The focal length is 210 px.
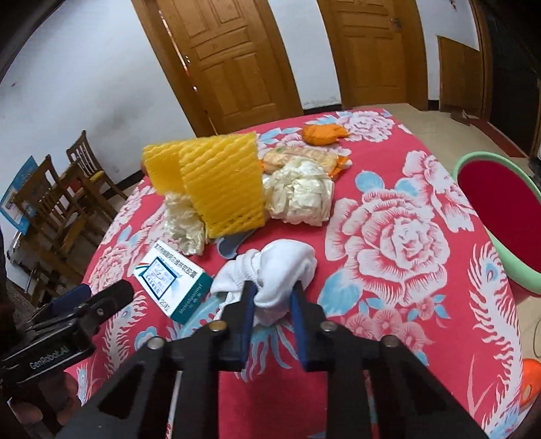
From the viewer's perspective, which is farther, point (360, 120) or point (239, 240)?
point (360, 120)

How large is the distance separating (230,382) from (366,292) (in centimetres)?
11.4

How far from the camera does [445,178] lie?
0.167 metres

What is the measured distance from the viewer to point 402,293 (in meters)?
0.121

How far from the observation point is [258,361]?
12.1cm

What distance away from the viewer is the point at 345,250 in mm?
157

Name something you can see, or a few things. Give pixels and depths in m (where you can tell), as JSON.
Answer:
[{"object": "orange wrapper", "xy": [321, 133], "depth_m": 0.252}, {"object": "yellow foam net", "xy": [216, 188]}, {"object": "red flowered tablecloth", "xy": [388, 236], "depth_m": 0.152}]

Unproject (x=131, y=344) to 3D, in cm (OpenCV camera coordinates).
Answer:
(-13.8, 10.9, 14.9)

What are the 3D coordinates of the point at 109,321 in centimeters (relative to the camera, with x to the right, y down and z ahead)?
(-19.1, 10.3, 17.4)

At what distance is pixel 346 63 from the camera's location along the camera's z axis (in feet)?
4.327

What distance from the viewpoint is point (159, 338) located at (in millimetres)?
65

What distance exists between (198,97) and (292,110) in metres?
0.923

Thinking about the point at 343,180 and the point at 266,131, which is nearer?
the point at 343,180

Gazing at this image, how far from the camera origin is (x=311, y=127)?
263 millimetres

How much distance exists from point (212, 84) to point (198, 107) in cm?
26.8

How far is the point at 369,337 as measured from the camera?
111 mm

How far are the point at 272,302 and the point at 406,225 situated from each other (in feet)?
0.433

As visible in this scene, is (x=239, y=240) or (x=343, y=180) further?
(x=343, y=180)
